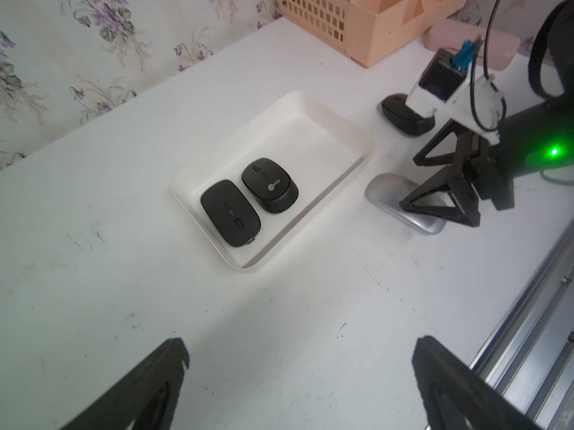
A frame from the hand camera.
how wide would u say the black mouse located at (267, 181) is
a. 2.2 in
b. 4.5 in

a

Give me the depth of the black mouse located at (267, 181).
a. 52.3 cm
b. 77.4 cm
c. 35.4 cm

c

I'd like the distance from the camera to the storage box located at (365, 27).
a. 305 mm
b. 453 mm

b

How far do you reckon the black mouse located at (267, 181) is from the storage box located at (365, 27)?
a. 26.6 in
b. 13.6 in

b

